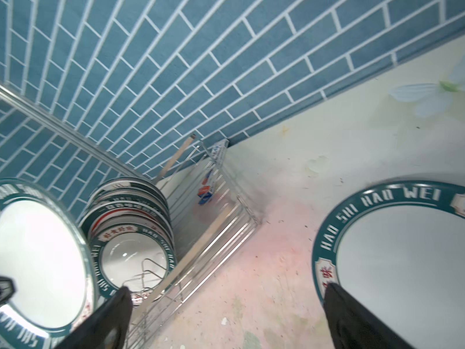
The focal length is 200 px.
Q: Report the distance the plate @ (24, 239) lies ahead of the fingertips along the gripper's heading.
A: 0.094 m
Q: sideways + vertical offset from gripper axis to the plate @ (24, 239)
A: left 0.202 m, then down 0.050 m
